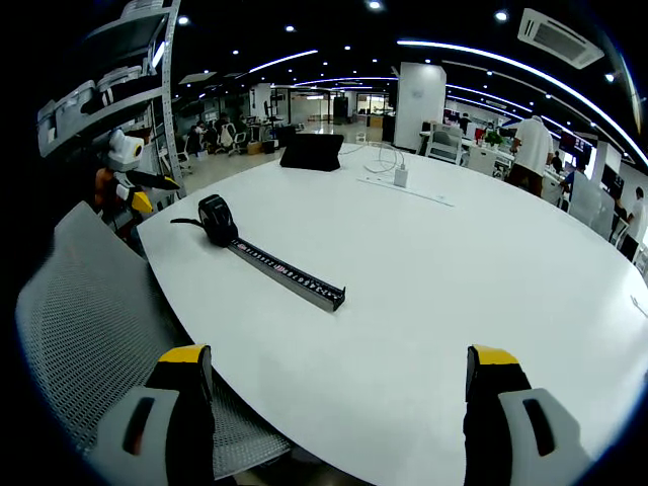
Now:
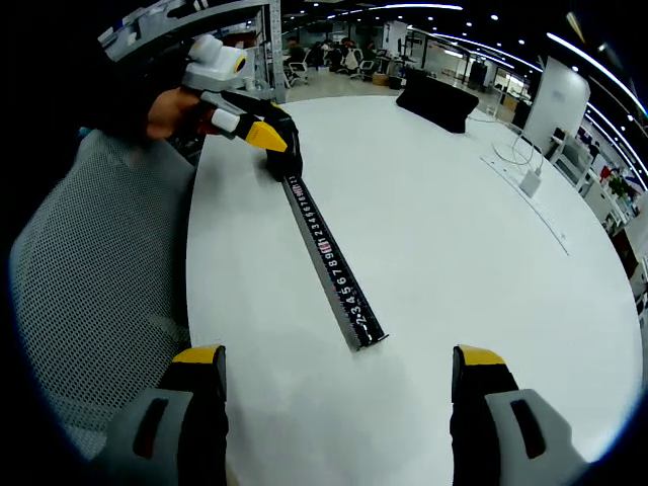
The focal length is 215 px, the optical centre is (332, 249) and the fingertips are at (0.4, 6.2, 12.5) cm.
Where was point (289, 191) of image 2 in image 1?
[236, 249]
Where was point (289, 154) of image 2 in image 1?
[225, 226]
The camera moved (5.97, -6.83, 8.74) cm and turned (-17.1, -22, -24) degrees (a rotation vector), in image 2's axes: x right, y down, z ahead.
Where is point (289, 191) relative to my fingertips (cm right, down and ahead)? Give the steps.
Same point in image 1: (236, 249)
Lens distortion: too large to triangulate
Estimated depth ≈ 26.5 cm
Right of the camera ≈ -5.5 cm
Down from the camera ≈ -7.4 cm
From the fingertips = (right, down, depth) − fingertips = (-5.5, -7.4, 26.5) − (0.4, 6.2, 12.5) = (-5.9, -13.6, 14.0) cm
Between the fingers? no
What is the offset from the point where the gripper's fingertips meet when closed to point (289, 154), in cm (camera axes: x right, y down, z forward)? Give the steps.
Same point in image 1: (225, 226)
Lens distortion: too large to triangulate
Estimated depth ≈ 26.0 cm
Right of the camera ≈ -5.7 cm
Down from the camera ≈ -12.5 cm
From the fingertips = (right, down, depth) − fingertips = (-5.7, -12.5, 26.0) − (0.4, 6.2, 12.5) = (-6.1, -18.7, 13.5) cm
Between the fingers? no
